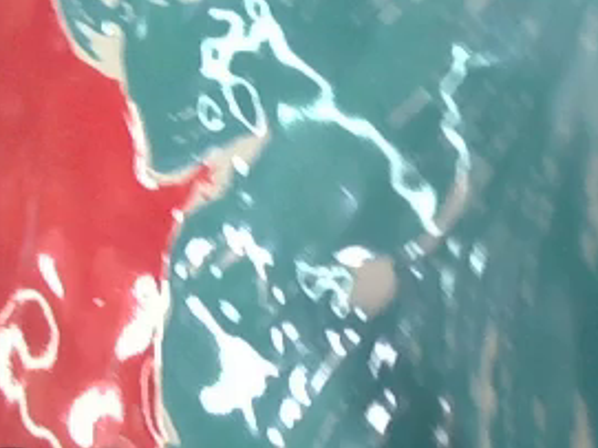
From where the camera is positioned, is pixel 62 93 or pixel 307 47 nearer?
pixel 307 47

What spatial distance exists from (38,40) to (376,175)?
102mm

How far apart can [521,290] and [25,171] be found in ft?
0.41

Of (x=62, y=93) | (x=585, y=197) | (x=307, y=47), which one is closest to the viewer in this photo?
(x=585, y=197)

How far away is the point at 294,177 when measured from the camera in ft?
0.34

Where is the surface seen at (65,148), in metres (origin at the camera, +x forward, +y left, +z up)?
(0.163, 0.041, 0.014)

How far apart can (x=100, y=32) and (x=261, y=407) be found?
72 mm

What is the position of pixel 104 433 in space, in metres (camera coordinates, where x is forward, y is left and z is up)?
(0.151, 0.031, -0.035)

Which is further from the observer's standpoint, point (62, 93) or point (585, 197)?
point (62, 93)

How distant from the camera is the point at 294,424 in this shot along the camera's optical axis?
10.4 centimetres

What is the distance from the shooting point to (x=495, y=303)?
2.98 inches

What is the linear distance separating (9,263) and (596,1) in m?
0.14

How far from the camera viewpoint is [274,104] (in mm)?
109

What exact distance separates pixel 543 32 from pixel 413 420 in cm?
4.0

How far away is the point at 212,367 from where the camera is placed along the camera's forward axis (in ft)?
0.41

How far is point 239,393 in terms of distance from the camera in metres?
0.12

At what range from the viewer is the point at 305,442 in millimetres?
102

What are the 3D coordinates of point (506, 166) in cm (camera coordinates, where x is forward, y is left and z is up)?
(7.4, -1.8, 0.5)

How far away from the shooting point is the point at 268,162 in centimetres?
11.0

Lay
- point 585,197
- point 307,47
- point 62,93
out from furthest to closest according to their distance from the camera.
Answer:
1. point 62,93
2. point 307,47
3. point 585,197

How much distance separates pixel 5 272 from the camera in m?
0.18

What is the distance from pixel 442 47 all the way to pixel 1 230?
0.12 metres
